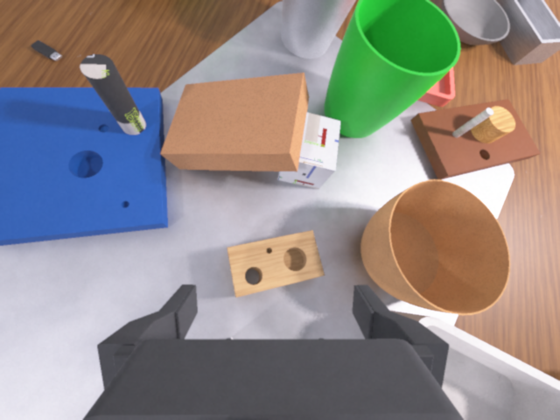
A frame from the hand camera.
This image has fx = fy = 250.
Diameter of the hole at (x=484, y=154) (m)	0.015
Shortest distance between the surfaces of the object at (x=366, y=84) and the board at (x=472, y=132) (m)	0.040
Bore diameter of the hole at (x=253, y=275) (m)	0.015
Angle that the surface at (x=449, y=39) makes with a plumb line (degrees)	1
